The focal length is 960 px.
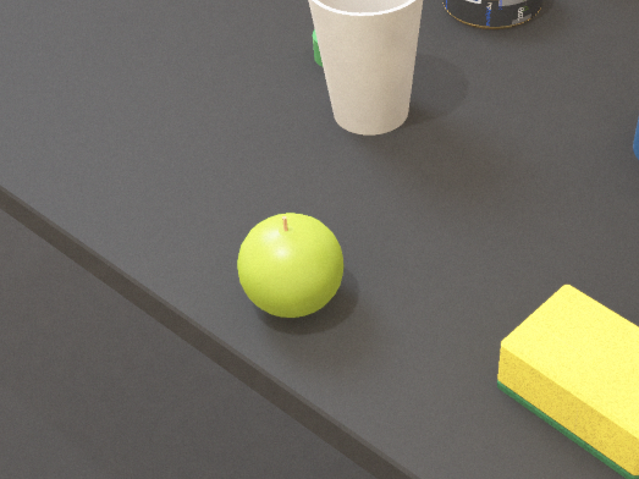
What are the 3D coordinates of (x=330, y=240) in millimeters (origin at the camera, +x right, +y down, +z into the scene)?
(6, 0, 563)

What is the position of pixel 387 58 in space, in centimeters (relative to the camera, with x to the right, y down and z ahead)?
(4.7, -12.3, 65.4)

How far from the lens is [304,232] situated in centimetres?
55.7

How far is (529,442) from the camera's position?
510mm

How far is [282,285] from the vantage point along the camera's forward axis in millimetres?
548

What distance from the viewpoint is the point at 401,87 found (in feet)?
2.239

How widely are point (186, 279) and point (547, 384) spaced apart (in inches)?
9.55

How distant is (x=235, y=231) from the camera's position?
0.644m

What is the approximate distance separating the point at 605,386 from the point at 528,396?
4.8 cm

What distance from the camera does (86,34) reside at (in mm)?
829

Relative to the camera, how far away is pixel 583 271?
0.595 m

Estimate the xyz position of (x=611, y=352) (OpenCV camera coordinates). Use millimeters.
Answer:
(155, 60, 498)

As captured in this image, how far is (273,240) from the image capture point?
554mm

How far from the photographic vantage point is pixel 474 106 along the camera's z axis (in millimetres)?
723
